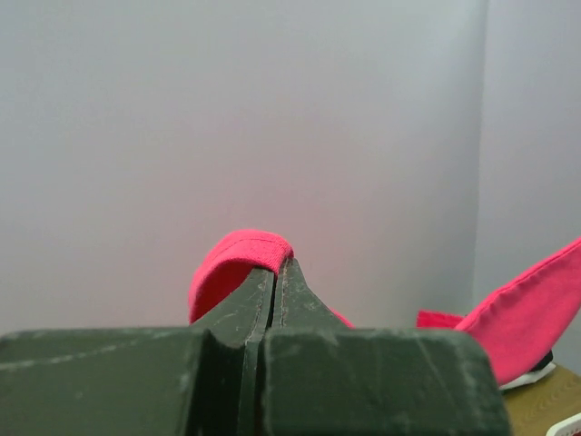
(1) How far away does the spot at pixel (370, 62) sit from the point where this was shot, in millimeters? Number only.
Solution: 705
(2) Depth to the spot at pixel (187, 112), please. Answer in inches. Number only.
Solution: 22
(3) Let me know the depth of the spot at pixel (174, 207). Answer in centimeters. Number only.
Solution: 59
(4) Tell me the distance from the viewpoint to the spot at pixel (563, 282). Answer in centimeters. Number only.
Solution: 30
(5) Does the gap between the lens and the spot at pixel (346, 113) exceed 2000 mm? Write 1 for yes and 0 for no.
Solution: 0
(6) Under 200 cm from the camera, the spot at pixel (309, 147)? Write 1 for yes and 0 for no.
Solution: 1
